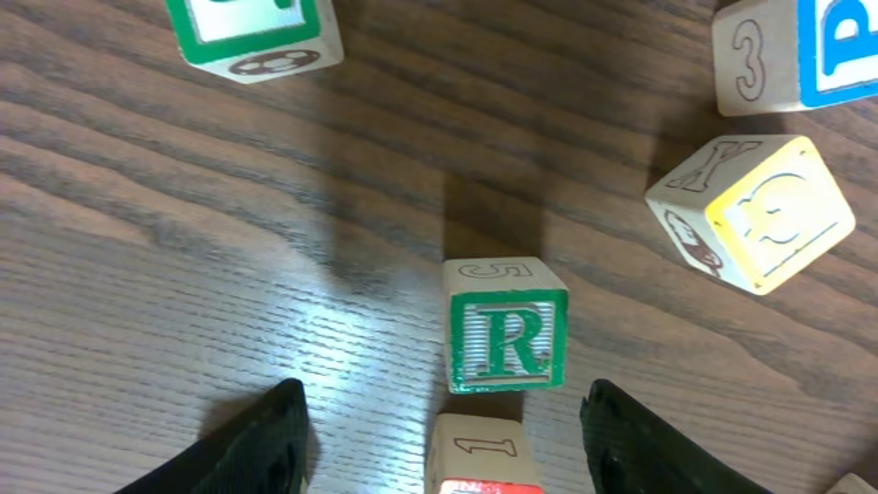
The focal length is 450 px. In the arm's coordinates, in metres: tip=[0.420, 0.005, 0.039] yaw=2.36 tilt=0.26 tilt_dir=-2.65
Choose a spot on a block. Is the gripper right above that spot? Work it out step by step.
Block: pixel (748, 205)
Where the gripper would land: (427, 323)
Offset right in the picture ≈ 0.077 m
Offset up in the picture ≈ 0.042 m
Picture right, in the arm's axes = (cos(yaw), sin(yaw)) = (cos(2.36), sin(2.36)) = (-0.710, 0.704)
Picture up, in the arm's axes = (-sin(yaw), cos(yaw)) = (-0.704, -0.710)
Move = offset right * picture right + offset up * picture up = 0.077 * (-0.710, 0.704) + 0.042 * (-0.704, -0.710) = (-0.084, 0.024) m
Target = tip + move = (0.420, 0.005) + (-0.084, 0.024) = (0.336, 0.029) m
Length of the move = sqrt((-0.084)^2 + 0.024^2) = 0.087 m
Lined up (within 0.02 m)? 0.087 >= 0.02, so no
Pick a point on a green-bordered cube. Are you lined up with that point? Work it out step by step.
Green-bordered cube: pixel (508, 294)
Where the gripper would land: (427, 323)
Offset right in the picture ≈ 0.018 m
Offset up in the picture ≈ 0.020 m
Picture right, in the arm's axes = (cos(yaw), sin(yaw)) = (cos(2.36), sin(2.36)) = (-0.710, 0.704)
Picture up, in the arm's axes = (-sin(yaw), cos(yaw)) = (-0.704, -0.710)
Move = offset right * picture right + offset up * picture up = 0.018 * (-0.710, 0.704) + 0.020 * (-0.704, -0.710) = (-0.027, -0.002) m
Target = tip + move = (0.420, 0.005) + (-0.027, -0.002) = (0.393, 0.003) m
Length of the move = sqrt((-0.027)^2 + (-0.002)^2) = 0.027 m
Lined up (within 0.02 m)? 0.027 >= 0.02, so no
